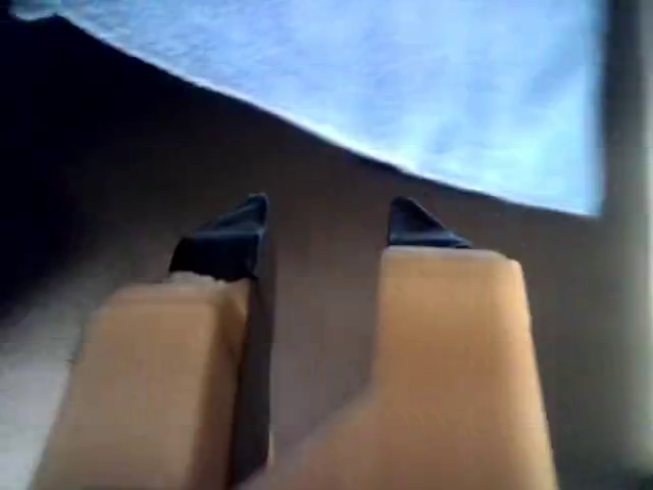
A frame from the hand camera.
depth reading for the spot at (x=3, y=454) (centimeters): 19
